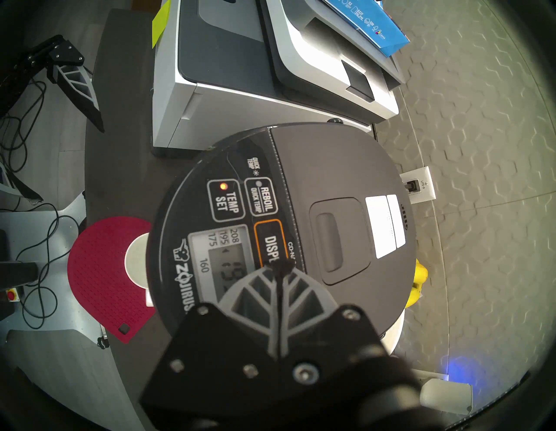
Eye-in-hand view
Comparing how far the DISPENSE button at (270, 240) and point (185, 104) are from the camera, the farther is point (185, 104).
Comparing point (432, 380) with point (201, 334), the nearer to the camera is point (201, 334).
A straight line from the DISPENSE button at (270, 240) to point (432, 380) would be 607 millimeters long.
